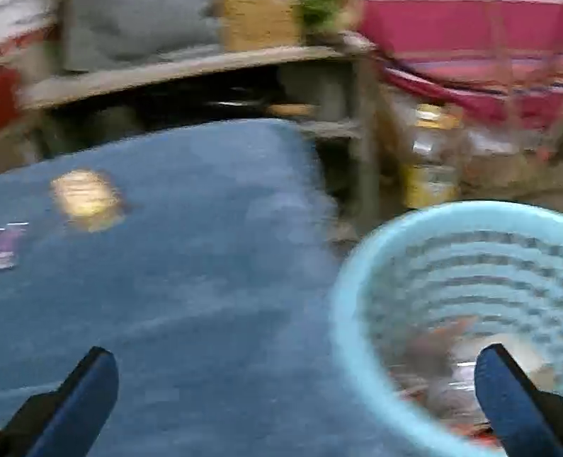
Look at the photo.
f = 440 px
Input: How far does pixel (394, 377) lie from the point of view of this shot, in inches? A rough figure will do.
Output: ~14in.
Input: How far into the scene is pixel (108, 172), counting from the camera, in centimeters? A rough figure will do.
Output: ~52cm.
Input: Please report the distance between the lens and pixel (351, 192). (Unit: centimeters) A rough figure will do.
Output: ~113cm.
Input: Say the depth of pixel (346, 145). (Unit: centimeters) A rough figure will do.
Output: ~99cm.
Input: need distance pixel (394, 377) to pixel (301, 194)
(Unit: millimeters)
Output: ~198mm.
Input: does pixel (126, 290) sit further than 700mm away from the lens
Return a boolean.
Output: False
